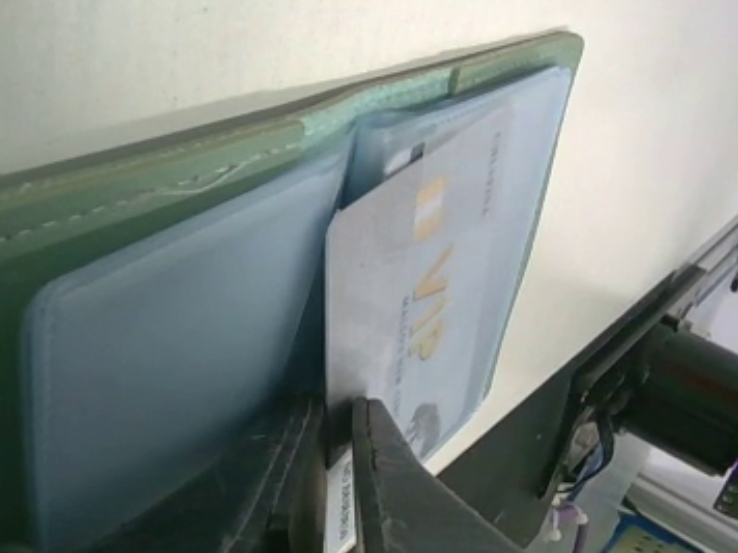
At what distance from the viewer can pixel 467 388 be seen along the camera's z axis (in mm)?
200

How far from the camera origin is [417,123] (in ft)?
0.412

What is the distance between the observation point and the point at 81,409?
9.0 cm

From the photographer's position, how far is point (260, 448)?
0.356 ft

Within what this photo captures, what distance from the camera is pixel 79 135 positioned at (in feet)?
0.285

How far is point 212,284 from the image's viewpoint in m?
0.101

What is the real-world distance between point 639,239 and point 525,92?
19.9cm

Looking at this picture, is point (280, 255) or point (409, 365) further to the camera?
point (409, 365)

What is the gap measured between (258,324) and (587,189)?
0.525 ft

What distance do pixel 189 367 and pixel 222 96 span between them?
3.5 centimetres

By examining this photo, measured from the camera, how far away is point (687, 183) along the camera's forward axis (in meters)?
0.364

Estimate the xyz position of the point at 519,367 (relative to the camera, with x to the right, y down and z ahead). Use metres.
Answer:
(0.050, 0.031, 0.272)

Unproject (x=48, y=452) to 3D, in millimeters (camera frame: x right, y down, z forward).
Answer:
(-35, 19, 88)

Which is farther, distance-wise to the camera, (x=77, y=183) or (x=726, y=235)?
(x=726, y=235)

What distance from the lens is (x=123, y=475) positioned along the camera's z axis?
0.101 m

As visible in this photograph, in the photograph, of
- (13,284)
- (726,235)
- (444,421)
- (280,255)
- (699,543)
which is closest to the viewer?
(13,284)

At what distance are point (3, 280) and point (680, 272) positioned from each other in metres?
0.433

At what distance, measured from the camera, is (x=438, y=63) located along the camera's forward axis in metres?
0.142

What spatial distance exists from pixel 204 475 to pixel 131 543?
0.84 inches

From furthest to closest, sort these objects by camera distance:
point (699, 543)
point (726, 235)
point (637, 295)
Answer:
1. point (699, 543)
2. point (726, 235)
3. point (637, 295)

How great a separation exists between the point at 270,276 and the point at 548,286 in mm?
162

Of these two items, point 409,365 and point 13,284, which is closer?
point 13,284

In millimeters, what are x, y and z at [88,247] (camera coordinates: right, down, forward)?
(-30, -3, 87)
